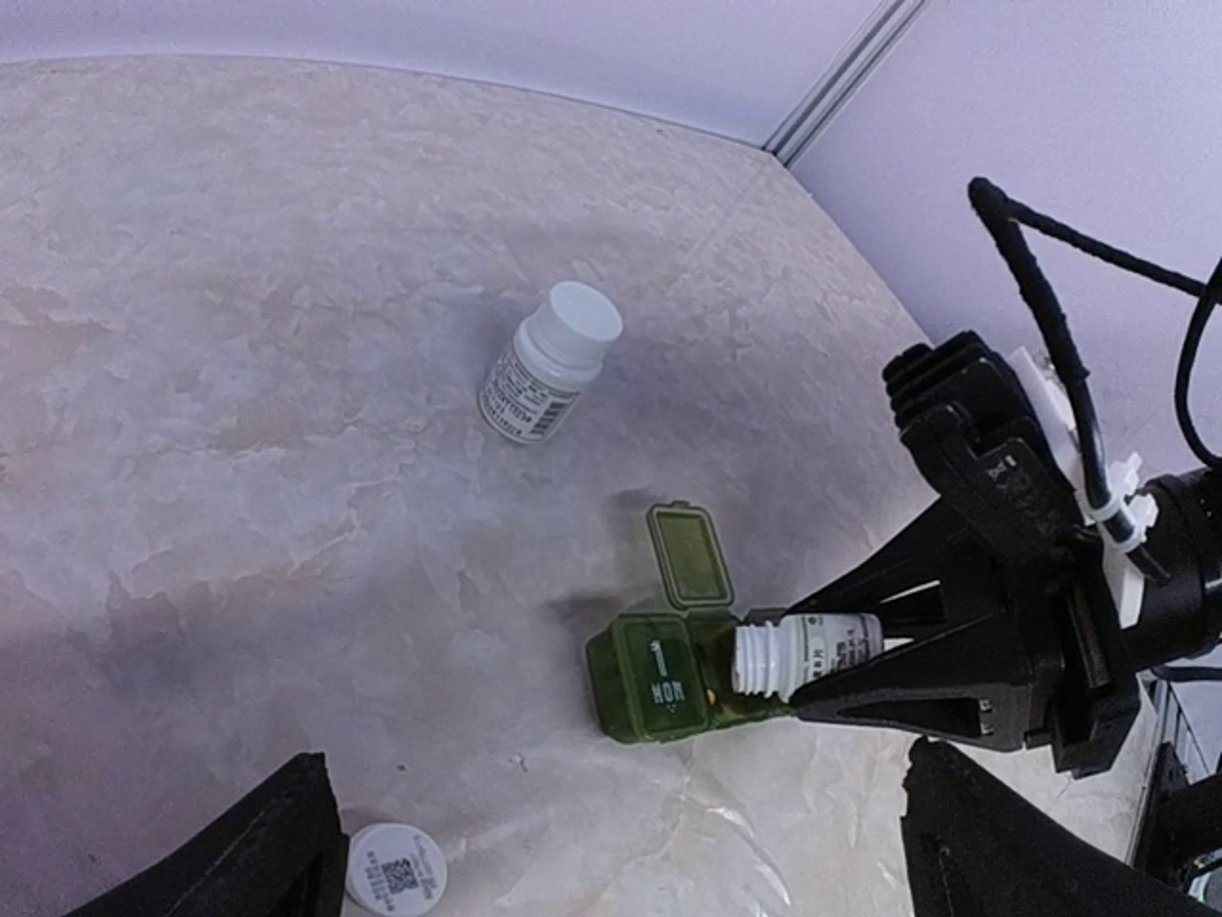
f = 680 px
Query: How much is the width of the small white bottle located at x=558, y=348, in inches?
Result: 1.2
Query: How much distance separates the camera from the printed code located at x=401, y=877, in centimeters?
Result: 14.0
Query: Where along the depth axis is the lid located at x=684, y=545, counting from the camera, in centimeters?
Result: 24.0
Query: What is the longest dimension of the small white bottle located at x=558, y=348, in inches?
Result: 2.5
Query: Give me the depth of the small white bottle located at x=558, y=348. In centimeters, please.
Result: 22.3
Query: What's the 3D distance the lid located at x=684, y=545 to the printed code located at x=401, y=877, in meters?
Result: 0.147
